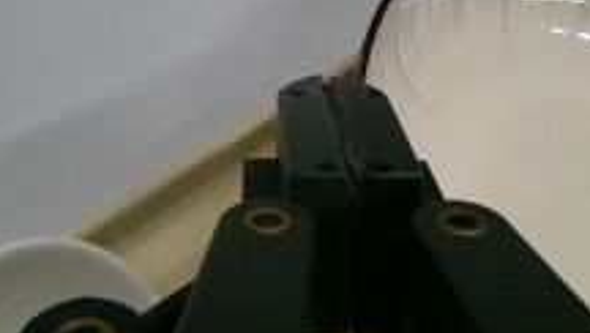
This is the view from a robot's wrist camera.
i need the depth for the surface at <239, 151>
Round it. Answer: Roughly 13cm from the viewpoint.
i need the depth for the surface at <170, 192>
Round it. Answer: Roughly 12cm from the viewpoint.
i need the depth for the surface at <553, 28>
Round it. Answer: Roughly 19cm from the viewpoint.
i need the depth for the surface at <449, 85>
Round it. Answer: Roughly 18cm from the viewpoint.
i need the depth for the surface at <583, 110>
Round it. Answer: Roughly 19cm from the viewpoint.
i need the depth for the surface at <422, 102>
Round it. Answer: Roughly 17cm from the viewpoint.
